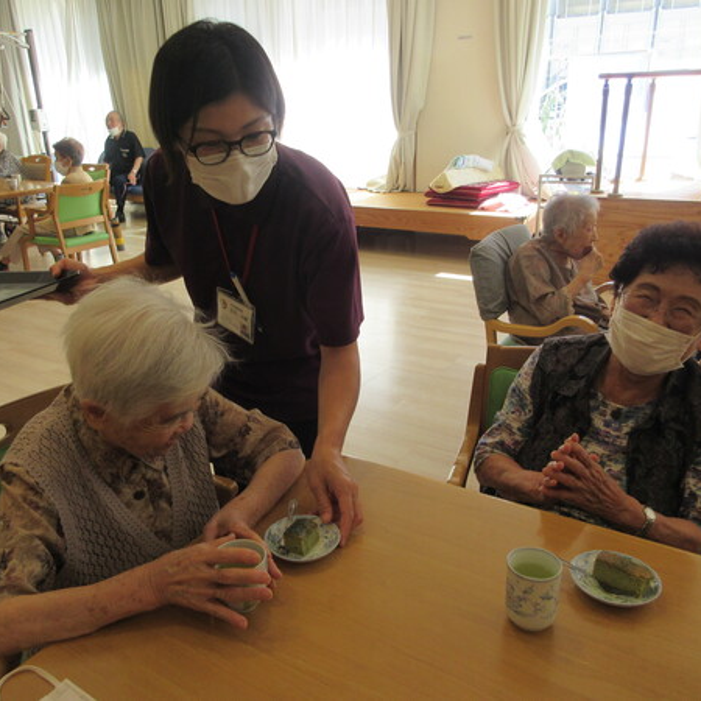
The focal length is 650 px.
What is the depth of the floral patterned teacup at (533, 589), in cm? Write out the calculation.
Endpoints: (533, 547), (533, 632)
Actual size ≈ 11.8 cm
Apparent size = 632 - 547 = 85 px
Depth = focal length · actual size / apparent size = 650 · 11.8 / 85 = 90.2 cm
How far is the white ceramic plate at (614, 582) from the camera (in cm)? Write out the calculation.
Endpoints: (566, 565), (662, 592)
Actual size ≈ 15.1 cm
Apparent size = √((662 - 566)² + (592 - 565)²) = 100 px
Depth = focal length · actual size / apparent size = 650 · 15.1 / 100 = 98.2 cm
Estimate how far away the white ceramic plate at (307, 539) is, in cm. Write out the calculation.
Endpoints: (264, 538), (340, 538)
Actual size ≈ 13.1 cm
Apparent size = 340 - 264 = 76 px
Depth = focal length · actual size / apparent size = 650 · 13.1 / 76 = 112.0 cm
